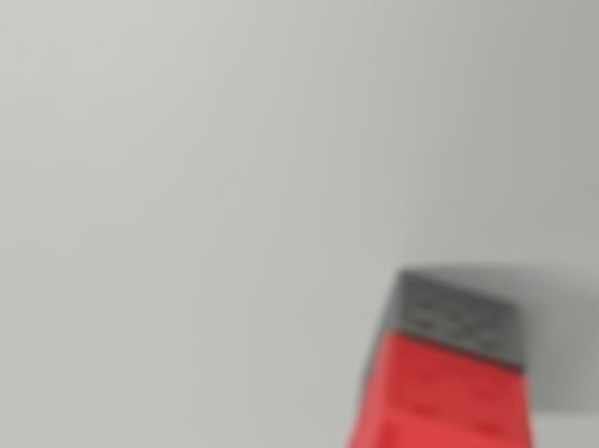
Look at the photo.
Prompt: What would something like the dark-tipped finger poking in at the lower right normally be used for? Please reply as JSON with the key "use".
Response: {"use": "gripping and holding objects"}

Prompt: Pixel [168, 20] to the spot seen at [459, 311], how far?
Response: approximately 16.2cm

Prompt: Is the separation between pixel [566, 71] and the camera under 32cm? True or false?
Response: false

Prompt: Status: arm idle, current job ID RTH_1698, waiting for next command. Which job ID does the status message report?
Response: The job ID reported is RTH_1698.

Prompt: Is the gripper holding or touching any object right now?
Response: No object can be seen in the gripper's grasp, though only part of it is in view.

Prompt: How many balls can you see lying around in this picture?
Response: None at all

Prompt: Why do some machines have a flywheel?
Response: A flywheel stores rotational energy and helps keep a machine's speed steady.

